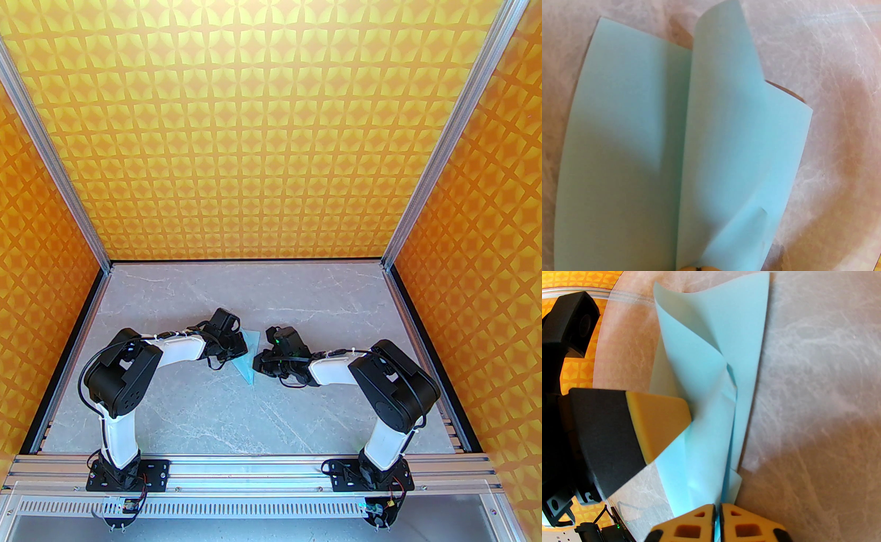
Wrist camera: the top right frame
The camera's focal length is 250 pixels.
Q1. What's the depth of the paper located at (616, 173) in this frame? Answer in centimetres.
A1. 6.7cm.

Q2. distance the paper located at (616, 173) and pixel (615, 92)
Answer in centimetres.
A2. 2.3cm.

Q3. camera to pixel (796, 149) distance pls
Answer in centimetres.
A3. 11.5cm.

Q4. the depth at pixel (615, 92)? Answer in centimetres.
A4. 6.4cm.

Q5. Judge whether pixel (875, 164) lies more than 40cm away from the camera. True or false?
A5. False.

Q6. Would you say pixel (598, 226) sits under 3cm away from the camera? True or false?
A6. False.

